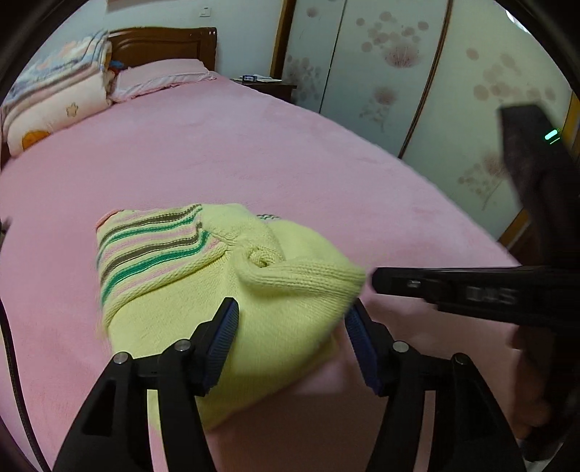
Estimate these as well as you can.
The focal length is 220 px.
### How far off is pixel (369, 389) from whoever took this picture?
15.9 centimetres

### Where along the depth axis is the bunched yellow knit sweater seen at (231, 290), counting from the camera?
13.7 centimetres

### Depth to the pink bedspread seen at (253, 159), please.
39.2 centimetres

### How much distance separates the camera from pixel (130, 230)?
16.2 centimetres

